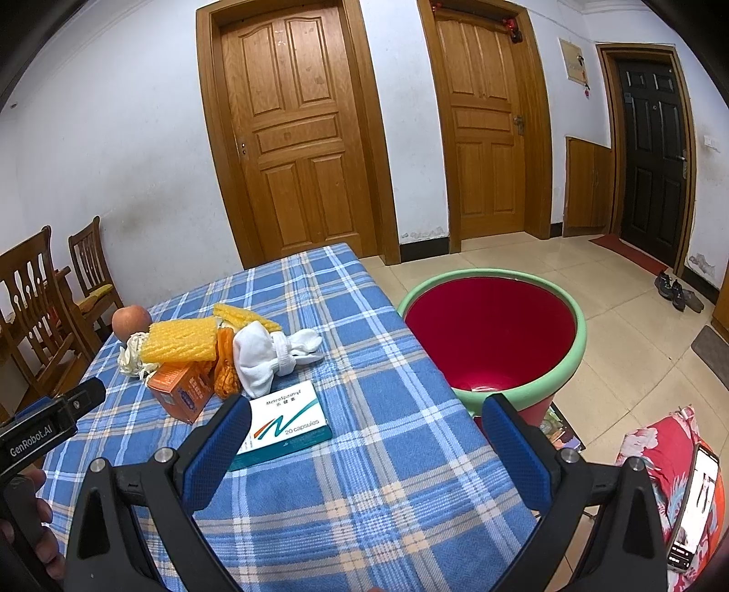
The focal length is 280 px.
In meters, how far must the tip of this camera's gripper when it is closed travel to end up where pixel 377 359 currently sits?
0.126

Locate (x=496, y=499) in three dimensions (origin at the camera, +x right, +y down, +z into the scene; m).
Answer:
(0.081, 0.112, 0.131)

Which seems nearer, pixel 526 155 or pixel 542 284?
pixel 542 284

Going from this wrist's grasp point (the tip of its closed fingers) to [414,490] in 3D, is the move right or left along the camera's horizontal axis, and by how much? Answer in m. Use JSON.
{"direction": "right", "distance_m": 0.030}

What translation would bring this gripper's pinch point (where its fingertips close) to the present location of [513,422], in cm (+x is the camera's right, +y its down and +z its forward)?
(5.1, 0.1, -4.6)

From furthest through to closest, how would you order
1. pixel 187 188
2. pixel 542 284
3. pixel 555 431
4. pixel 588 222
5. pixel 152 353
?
pixel 588 222
pixel 187 188
pixel 555 431
pixel 542 284
pixel 152 353

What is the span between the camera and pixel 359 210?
1.766 m

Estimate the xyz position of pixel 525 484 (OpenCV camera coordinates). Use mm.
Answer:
(50, 52, 65)

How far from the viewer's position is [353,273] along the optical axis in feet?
1.350

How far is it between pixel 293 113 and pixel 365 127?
46.5cm

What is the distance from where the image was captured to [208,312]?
1.290ft

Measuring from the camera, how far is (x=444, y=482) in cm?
14.9

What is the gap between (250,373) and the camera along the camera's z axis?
0.731 feet

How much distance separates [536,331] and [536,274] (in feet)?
4.412

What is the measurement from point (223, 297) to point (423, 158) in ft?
4.861

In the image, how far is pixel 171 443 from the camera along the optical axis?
19.3 cm

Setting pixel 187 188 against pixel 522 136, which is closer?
pixel 187 188

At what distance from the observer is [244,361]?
8.74 inches

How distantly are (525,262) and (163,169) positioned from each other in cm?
232.4

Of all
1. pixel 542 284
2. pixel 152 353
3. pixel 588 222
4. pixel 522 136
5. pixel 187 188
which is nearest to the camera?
pixel 152 353

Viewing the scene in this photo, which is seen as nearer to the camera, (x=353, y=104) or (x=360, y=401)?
(x=360, y=401)

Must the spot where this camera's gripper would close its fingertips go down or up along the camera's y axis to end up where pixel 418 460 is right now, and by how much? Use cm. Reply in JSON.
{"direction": "down", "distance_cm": 5.9}

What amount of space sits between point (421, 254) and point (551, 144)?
140.3cm

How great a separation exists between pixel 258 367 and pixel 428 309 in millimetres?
270

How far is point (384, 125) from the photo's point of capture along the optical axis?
4.286ft

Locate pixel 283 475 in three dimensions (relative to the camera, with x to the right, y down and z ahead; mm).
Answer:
(-57, 111, 168)

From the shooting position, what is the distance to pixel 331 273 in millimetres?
427
